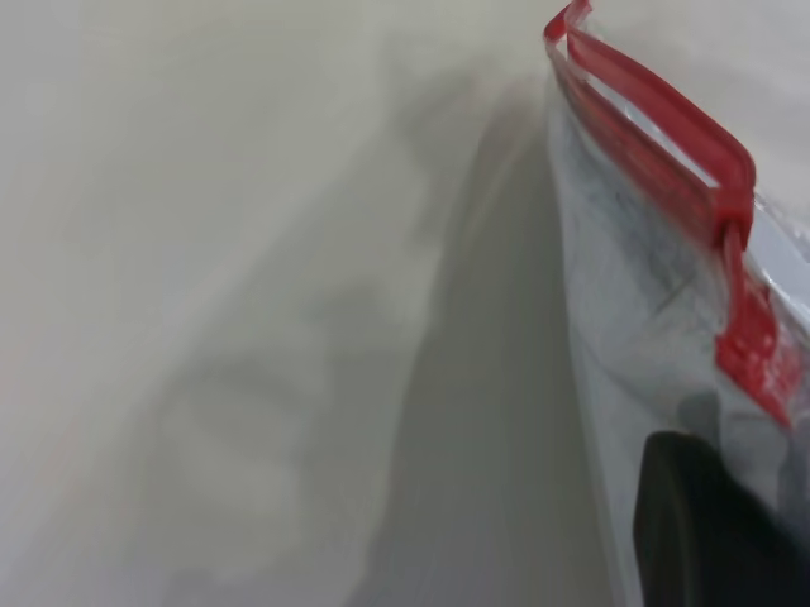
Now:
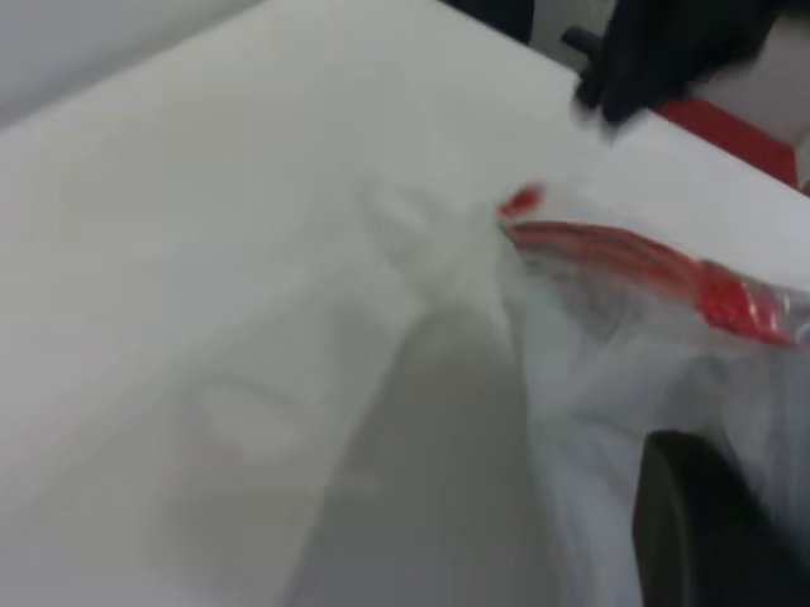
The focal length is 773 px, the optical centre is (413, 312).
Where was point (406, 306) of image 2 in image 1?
[399, 133]
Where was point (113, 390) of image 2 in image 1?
[45, 248]
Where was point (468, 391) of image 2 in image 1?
[477, 228]
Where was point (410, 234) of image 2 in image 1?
[401, 47]
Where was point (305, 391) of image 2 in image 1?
[280, 238]
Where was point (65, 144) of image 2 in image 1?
out of view
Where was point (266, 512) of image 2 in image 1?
[239, 380]
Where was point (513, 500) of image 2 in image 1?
[532, 348]
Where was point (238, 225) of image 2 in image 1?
[190, 45]
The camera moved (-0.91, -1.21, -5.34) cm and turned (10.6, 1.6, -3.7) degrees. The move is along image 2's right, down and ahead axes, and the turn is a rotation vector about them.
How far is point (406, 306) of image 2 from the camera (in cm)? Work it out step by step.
In image 1: (399, 133)
Lens distortion: small
Corrected for the turn = (399, 133) rotated by (-10.6, -1.6, 3.7) degrees = (385, 278)
Parallax in y = 278 - 306 = -28 px
Pixels from centre = 278 - 312 = -34 px
Depth = (focal length * move down - pixels from centre * move ahead) / parallax = (773 * (-1.21) - (-34) * (-5.34)) / (-28) = (-935.33 - 181.56) / (-28) = -1116.89 / (-28) = 39.9 cm
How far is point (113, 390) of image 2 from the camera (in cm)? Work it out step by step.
In image 1: (45, 248)
Lens distortion: small
Corrected for the turn = (45, 248) rotated by (-10.6, -1.6, 3.7) degrees = (19, 367)
Parallax in x = 19 - 113 = -94 px
Pixels from centre = 19 - 413 = -394 px
Depth = (focal length * move right - pixels from centre * move ahead) / parallax = (773 * (-0.91) - (-394) * (-5.34)) / (-94) = (-703.43 - 2103.96) / (-94) = -2807.39 / (-94) = 29.9 cm
